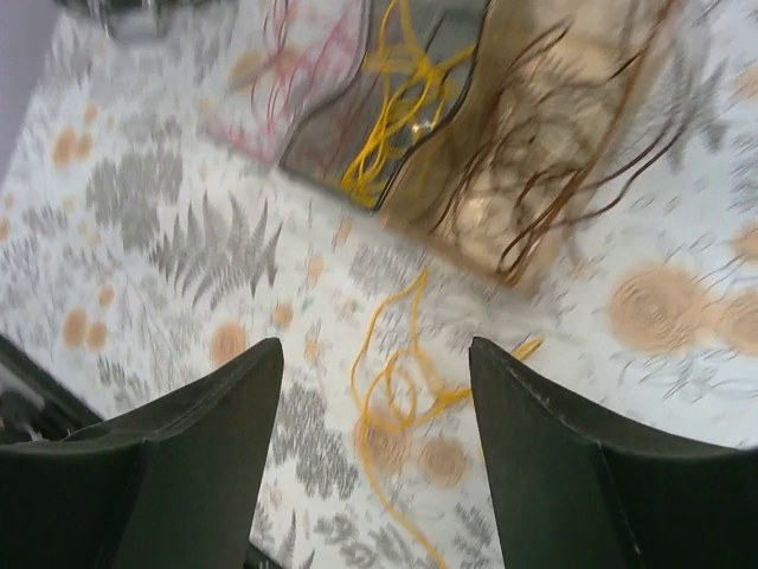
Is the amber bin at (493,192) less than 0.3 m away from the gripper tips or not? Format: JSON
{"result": true}

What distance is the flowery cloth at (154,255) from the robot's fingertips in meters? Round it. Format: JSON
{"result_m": 0.35}

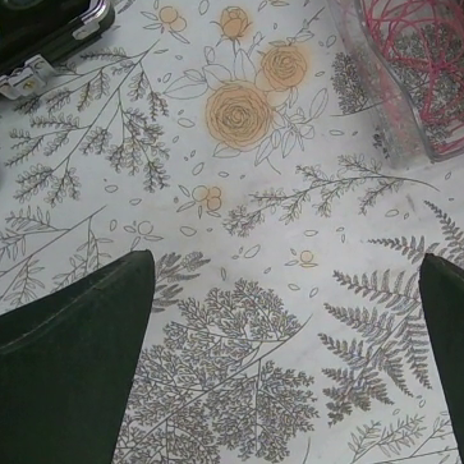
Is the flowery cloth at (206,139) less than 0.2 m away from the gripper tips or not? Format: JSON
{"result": true}

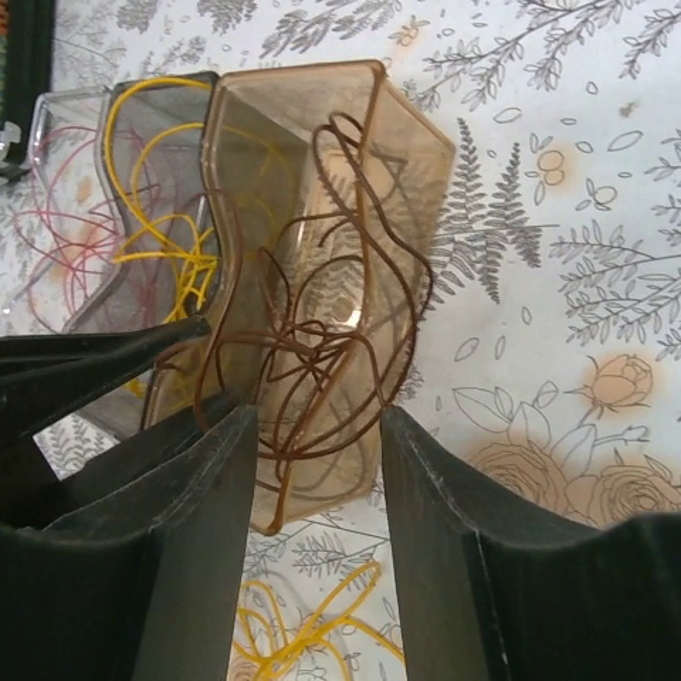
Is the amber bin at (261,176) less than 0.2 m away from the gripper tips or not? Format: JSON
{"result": true}

